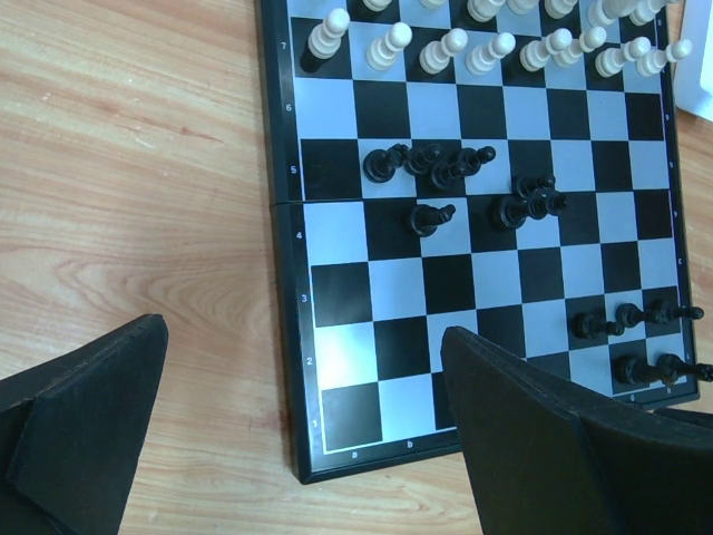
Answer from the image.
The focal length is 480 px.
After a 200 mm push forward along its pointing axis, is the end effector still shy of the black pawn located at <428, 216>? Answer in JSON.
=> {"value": false}
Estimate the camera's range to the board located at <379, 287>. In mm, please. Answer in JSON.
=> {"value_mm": 254}
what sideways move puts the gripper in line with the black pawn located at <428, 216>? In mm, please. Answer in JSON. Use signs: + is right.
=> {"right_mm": 63}
